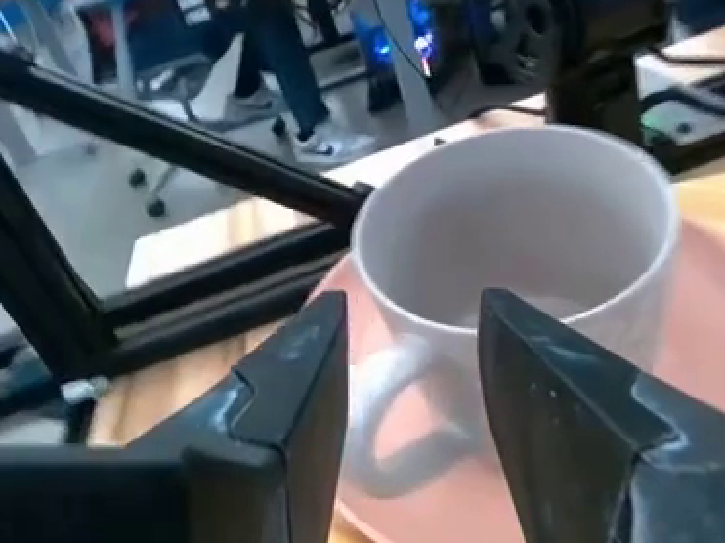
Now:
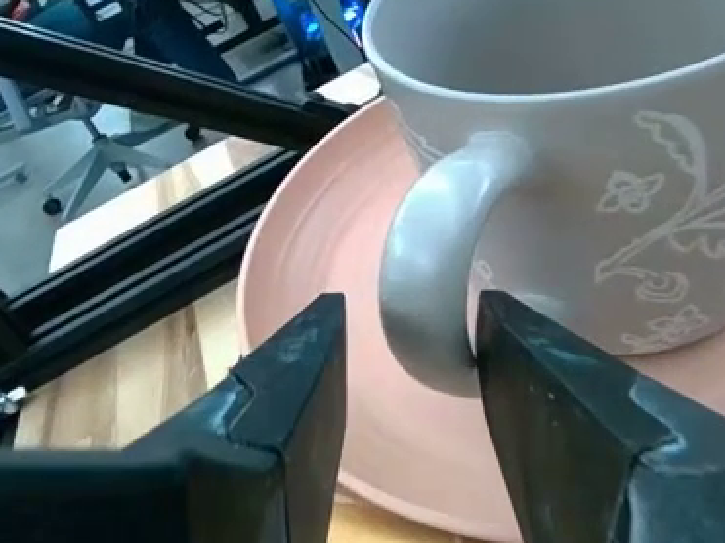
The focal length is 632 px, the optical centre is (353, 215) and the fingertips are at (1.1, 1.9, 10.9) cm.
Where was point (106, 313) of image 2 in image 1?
[177, 331]
